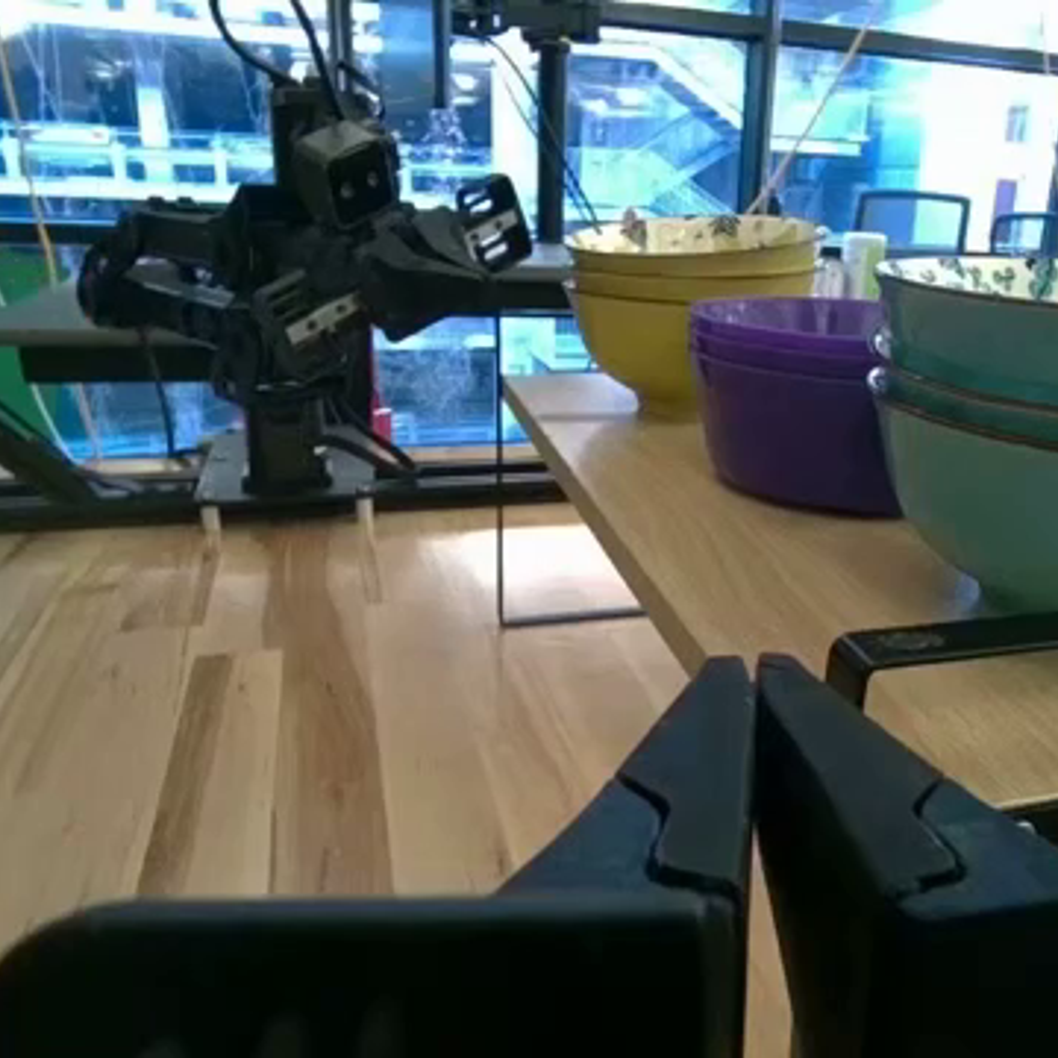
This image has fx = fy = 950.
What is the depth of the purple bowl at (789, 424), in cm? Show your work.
Actual size ≈ 4.6 cm
Opposite edges: (784, 504), (806, 376)
Size in the image = √((806 - 784)² + (504 - 376)²) = 130 px
Distance from the camera = focal length · actual size / size in the image = 950 · 4.6 / 130 = 33.6 cm
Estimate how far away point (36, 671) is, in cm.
48.3
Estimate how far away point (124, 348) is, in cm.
108.6
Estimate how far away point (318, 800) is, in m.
0.398
